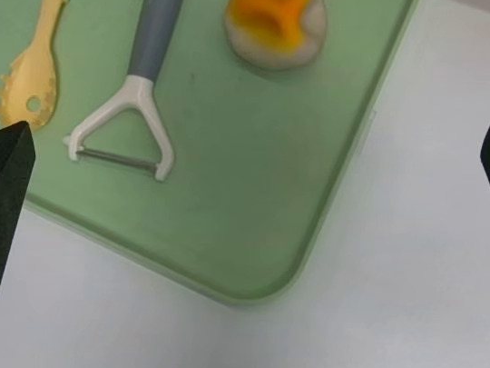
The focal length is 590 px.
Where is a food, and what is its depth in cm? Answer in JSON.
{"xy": [275, 13], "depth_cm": 32.5}
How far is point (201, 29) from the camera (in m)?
0.378
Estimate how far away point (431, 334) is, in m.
0.314
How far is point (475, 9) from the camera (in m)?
0.355
